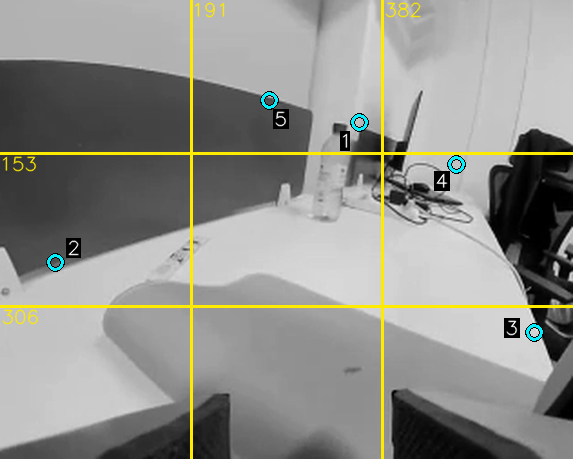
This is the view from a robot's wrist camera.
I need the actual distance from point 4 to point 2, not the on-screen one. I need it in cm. about 220.6 cm
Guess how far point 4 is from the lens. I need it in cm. about 179.2 cm
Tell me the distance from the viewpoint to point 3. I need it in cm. about 27.5 cm
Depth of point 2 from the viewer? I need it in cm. about 29.7 cm
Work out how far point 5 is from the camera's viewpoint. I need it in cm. about 57.5 cm
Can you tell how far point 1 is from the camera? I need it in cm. about 115.1 cm
